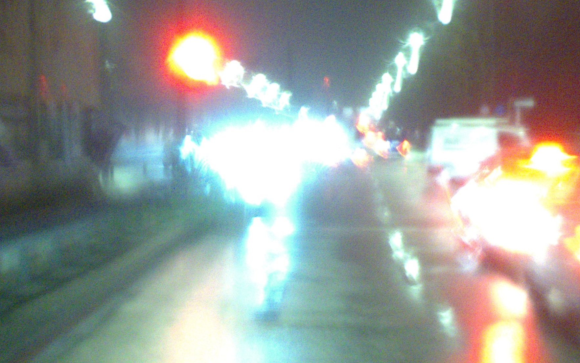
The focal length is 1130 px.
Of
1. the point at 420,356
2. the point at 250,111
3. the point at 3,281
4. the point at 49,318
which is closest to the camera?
the point at 420,356

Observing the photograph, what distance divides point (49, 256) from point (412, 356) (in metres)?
6.45

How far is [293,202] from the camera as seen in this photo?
57120 mm

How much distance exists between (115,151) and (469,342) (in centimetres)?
922

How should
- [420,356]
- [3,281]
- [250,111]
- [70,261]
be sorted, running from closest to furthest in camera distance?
[420,356] < [3,281] < [70,261] < [250,111]

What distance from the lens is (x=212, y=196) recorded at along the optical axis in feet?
81.7

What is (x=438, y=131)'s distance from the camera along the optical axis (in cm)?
3555

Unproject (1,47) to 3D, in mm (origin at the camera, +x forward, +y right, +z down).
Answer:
(11955, -3064, -1410)

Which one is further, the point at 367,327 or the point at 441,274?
the point at 441,274

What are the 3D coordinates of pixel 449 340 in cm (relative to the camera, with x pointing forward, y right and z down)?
(878, 124, 122)

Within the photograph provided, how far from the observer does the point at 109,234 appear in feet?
55.1

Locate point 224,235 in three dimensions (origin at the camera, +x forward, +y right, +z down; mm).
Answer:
(17713, -1023, 840)

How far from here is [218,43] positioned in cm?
2359

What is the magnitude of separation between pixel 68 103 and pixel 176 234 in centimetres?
268

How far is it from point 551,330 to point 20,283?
17.0 ft

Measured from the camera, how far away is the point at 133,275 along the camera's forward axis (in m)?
11.9

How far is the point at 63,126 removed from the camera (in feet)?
47.4

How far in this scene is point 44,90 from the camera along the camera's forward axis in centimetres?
1366

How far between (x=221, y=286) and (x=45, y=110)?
346 centimetres

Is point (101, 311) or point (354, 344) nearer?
point (354, 344)

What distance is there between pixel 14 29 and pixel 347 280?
4.57 m

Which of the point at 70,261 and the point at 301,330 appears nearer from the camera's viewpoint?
the point at 301,330

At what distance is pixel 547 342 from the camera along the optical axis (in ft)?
28.3
